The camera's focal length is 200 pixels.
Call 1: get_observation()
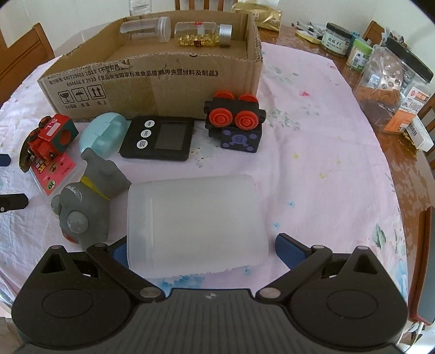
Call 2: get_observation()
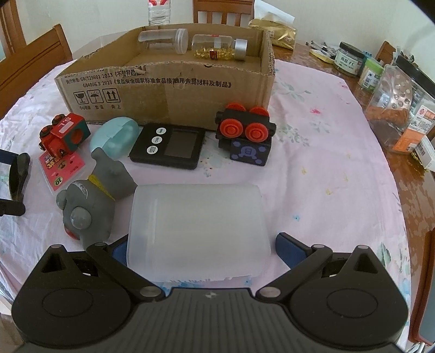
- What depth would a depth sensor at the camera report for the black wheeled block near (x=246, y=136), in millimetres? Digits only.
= 163
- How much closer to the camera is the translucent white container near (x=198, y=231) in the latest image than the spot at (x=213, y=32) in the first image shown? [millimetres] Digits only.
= 139
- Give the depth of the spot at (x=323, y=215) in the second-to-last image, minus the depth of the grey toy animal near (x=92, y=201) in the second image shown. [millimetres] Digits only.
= 34
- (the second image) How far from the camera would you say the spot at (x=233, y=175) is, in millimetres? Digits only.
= 183
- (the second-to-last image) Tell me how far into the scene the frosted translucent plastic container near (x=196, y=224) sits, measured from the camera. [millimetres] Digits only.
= 114
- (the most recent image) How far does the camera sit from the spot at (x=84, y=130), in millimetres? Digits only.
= 187
